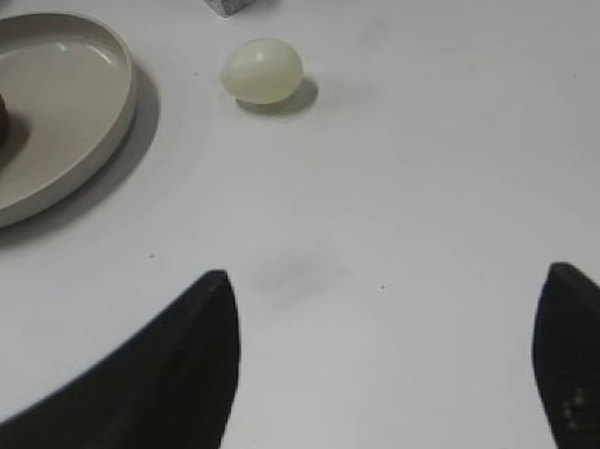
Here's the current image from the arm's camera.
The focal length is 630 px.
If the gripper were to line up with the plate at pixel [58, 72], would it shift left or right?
left

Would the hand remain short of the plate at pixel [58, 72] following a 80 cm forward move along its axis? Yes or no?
No

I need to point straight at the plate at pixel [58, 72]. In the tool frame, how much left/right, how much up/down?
Left: 22.6 cm, down: 3.8 cm

